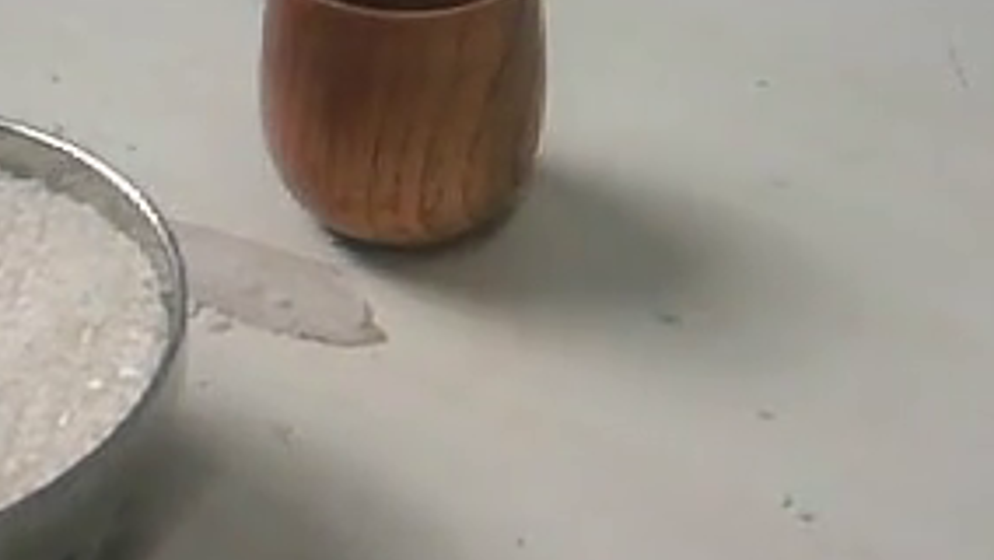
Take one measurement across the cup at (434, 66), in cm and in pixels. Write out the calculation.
Actual size ≈ 7.0 cm
Opposite edges: (264, 66), (544, 66)
Size in the image = 544 - 264 = 280 px
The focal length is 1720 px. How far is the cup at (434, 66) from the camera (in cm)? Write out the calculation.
Depth = focal length · actual size / size in the image = 1720 · 7.0 / 280 = 43.0 cm
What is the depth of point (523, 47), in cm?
42.8
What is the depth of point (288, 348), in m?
0.43
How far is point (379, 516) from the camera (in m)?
0.39
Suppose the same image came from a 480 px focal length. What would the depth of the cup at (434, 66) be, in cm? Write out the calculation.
Depth = focal length · actual size / size in the image = 480 · 7.0 / 280 = 12.0 cm
